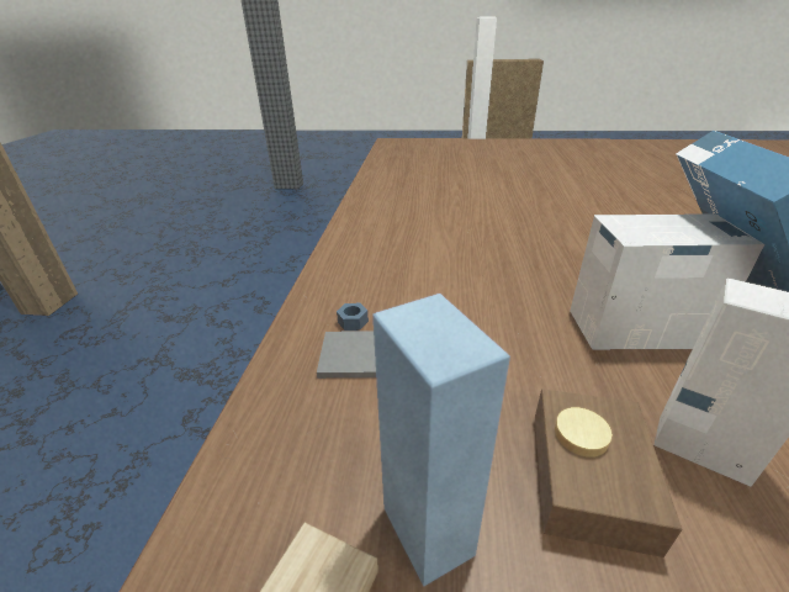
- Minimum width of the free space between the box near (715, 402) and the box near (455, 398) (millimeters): 147 millimeters
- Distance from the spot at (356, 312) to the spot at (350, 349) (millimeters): 55 millimeters
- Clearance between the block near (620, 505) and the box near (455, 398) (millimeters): 41 millimeters
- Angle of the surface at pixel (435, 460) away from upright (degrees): 0°
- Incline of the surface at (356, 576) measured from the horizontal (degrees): 0°
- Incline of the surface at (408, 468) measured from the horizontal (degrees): 90°
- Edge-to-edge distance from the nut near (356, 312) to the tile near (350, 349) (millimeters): 9 millimeters
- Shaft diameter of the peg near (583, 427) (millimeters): 31 millimeters
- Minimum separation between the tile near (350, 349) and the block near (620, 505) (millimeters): 119 millimeters
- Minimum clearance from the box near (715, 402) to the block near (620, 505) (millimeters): 14 millimeters
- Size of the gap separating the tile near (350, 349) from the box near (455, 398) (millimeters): 100 millimeters
